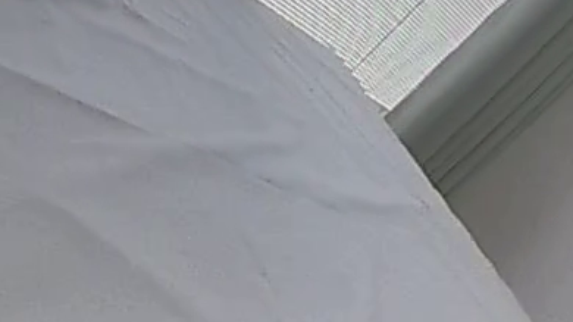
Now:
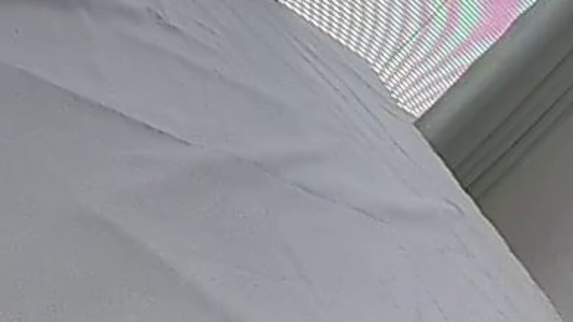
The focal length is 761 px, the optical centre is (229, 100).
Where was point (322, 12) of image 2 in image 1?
[293, 4]
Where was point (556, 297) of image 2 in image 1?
[523, 294]
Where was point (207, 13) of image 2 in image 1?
[177, 4]
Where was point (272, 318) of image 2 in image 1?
[224, 308]
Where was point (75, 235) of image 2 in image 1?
[25, 221]
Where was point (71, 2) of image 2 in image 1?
out of view
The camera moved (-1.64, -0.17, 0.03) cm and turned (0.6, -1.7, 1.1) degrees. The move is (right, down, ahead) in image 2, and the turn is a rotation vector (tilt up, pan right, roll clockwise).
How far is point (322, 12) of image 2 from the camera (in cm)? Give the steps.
Same point in image 1: (293, 4)
Lens distortion: small
With the camera's turn undone = (293, 4) rotated by (-0.6, 1.7, -1.1) degrees = (314, 10)
Shift in x = 314 - 322 = -8 px, too small to triangulate
Depth: about 168.3 cm
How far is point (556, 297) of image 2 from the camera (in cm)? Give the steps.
Same point in image 1: (523, 294)
Lens distortion: too large to triangulate
Depth: about 202.3 cm
